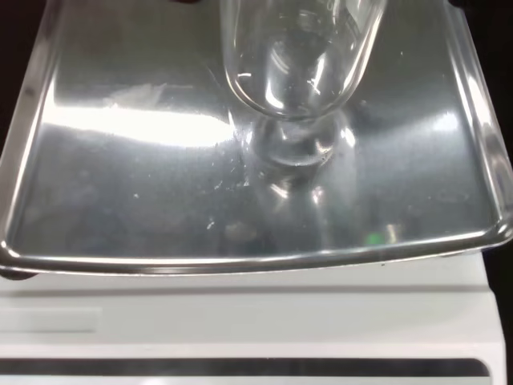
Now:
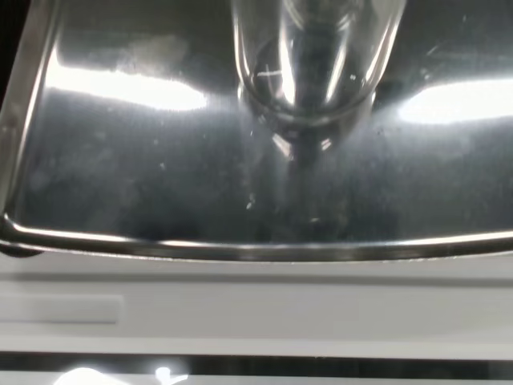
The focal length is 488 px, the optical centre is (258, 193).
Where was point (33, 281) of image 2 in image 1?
[29, 300]
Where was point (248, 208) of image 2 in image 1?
[208, 228]
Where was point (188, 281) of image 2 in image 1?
[159, 295]
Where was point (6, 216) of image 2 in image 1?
[3, 244]
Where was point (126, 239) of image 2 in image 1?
[103, 260]
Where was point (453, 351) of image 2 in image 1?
[389, 350]
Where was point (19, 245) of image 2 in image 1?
[12, 268]
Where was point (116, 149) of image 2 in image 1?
[97, 184]
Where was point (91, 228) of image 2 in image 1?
[74, 252]
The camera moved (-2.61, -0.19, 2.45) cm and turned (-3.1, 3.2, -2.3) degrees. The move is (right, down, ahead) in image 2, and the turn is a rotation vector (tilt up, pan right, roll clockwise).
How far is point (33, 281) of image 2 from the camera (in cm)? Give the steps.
Match in image 1: (29, 300)
Lens distortion: small
With the camera's turn undone = (29, 300) rotated by (3.1, -3.2, 2.3) degrees = (-6, 265)
Disparity in x = -6 - 33 = -39 px
Pixels from centre = -6 - 258 = -264 px
Depth = (focal length * move right - pixels from centre * move ahead) / disparity = (488 * (-2.61) - (-264) * 2.45) / (-39) = (-1273.68 - (-646.8)) / (-39) = -626.88 / (-39) = 16.1 cm
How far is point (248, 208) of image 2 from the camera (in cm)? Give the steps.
Match in image 1: (208, 228)
Lens distortion: small
With the camera's turn undone = (208, 228) rotated by (3.1, -3.2, 2.3) degrees = (180, 199)
Disparity in x = 180 - 248 = -68 px
Pixels from centre = 180 - 258 = -78 px
Depth = (focal length * move right - pixels from centre * move ahead) / disparity = (488 * (-2.61) - (-78) * 2.45) / (-68) = (-1273.68 - (-191.1)) / (-68) = -1082.58 / (-68) = 15.9 cm
